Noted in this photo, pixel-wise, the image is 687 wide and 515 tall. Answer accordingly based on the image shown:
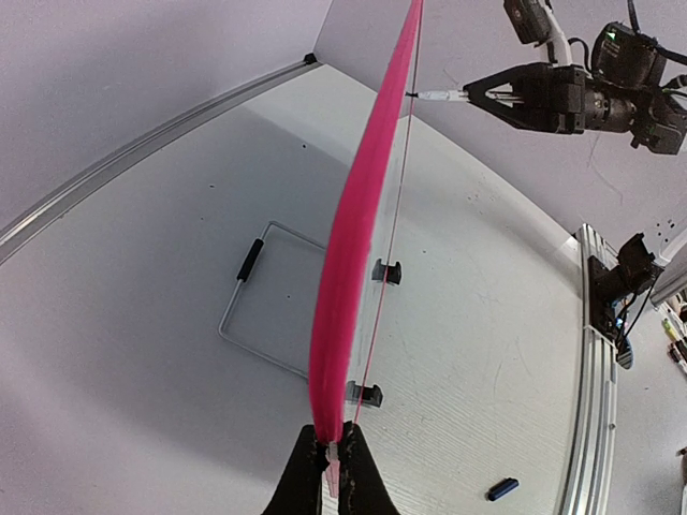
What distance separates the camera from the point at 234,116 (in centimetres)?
54.3

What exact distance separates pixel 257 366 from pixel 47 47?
0.39 m

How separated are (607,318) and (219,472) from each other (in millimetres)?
682

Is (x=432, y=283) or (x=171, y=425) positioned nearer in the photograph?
(x=171, y=425)

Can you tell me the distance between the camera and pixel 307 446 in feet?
0.26

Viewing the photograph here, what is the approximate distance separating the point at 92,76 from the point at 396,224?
1.468ft

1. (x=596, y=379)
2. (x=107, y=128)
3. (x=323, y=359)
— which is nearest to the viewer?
(x=323, y=359)

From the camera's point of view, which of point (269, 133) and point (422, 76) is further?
point (422, 76)

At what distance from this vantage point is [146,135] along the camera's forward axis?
471 mm

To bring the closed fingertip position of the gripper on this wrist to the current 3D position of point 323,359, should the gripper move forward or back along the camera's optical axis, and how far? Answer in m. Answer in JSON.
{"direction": "back", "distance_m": 0.028}

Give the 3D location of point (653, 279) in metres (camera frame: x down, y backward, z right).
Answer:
(0.052, -0.488, 0.581)

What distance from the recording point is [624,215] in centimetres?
64.6

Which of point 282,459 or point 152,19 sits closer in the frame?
point 282,459

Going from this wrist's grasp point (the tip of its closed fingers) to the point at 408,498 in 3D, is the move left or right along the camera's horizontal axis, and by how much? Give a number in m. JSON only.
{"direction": "right", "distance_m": 0.072}

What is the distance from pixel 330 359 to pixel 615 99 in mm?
400

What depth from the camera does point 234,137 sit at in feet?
1.68

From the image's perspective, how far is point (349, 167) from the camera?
55.6 cm

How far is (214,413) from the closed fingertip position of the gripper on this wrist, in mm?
246

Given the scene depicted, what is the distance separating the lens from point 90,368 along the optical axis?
0.27 m

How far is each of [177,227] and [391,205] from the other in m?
0.30

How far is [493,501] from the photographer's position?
31.5cm

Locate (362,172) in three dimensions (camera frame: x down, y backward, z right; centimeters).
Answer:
(-1.4, -6.3, 0.5)

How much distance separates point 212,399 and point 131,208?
239 millimetres

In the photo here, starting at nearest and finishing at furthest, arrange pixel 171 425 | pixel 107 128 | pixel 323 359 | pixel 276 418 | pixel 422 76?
pixel 323 359
pixel 171 425
pixel 276 418
pixel 107 128
pixel 422 76

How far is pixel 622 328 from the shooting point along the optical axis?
0.56 meters

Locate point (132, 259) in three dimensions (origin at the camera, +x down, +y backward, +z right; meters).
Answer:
(0.009, -0.350, -0.215)

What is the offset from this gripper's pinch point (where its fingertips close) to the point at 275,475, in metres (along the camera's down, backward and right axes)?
(0.146, -0.185, -0.052)
